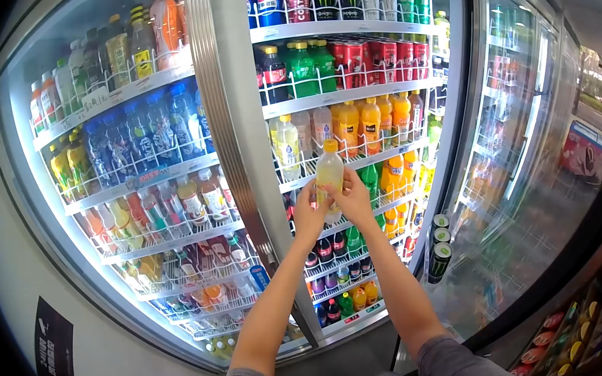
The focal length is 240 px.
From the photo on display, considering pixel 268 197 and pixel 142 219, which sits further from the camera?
pixel 142 219

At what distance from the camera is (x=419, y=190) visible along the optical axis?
106.8 cm

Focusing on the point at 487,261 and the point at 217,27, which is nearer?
the point at 217,27

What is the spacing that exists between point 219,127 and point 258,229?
0.821 feet

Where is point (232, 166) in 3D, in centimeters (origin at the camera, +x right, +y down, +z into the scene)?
(-12.8, -3.8, 42.4)

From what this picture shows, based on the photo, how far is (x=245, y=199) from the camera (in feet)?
1.55

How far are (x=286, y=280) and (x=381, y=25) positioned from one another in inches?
26.48

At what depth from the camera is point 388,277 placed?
0.39 meters

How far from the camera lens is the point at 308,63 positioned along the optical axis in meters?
0.56

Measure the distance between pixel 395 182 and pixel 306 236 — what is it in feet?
2.10

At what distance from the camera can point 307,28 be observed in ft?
1.54

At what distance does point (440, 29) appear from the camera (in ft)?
1.92

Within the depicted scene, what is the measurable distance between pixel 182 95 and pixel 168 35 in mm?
164

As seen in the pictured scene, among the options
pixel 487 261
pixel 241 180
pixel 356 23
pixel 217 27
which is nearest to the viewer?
pixel 217 27

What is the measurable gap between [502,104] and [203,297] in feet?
6.38

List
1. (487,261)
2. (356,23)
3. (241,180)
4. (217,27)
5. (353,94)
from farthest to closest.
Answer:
(487,261), (353,94), (356,23), (241,180), (217,27)

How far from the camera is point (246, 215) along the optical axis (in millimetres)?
495

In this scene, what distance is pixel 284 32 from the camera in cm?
46.1

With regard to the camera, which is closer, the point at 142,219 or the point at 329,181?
the point at 329,181

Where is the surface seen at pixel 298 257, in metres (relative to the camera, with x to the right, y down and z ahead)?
(-0.006, 0.133, 0.436)

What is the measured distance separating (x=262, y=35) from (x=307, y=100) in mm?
206

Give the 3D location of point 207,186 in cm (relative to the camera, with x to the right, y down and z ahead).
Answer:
(-28.9, 0.0, 68.2)

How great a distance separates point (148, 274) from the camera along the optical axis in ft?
2.42
